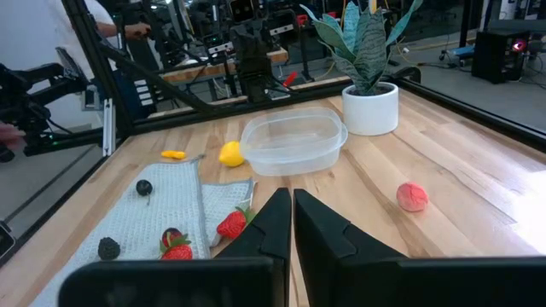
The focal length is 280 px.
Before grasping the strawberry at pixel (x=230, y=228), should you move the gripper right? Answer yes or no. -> No.
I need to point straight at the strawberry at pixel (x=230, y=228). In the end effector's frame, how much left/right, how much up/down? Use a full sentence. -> To center the strawberry at pixel (x=230, y=228) on the tool axis, the gripper moves 5.6 centimetres left and 12.9 centimetres down.
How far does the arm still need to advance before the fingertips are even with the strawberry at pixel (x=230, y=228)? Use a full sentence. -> The remaining forward travel before the fingers are even with the strawberry at pixel (x=230, y=228) is 15.9 centimetres.
